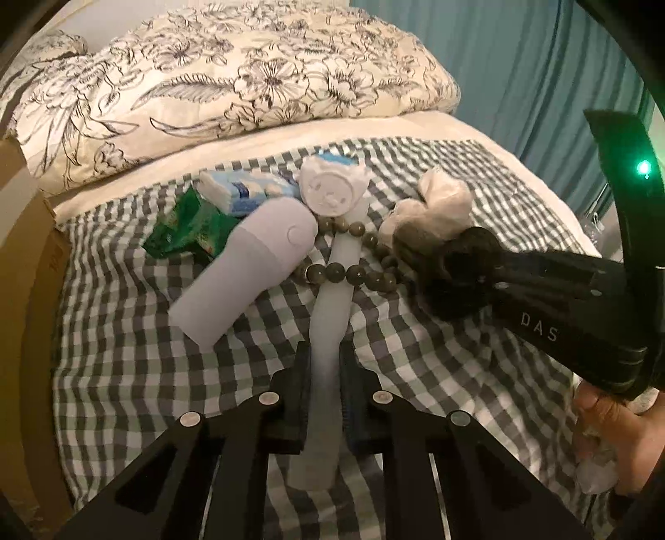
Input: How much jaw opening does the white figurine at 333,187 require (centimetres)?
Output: 5.1 centimetres
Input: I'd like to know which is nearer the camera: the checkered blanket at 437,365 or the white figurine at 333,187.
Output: the checkered blanket
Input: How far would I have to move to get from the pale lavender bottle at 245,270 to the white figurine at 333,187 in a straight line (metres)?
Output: 0.094 metres
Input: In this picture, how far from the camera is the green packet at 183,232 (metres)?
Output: 0.147 metres
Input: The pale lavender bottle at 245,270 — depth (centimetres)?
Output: 12.8 centimetres
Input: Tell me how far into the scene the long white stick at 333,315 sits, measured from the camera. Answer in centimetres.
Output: 14.4 centimetres
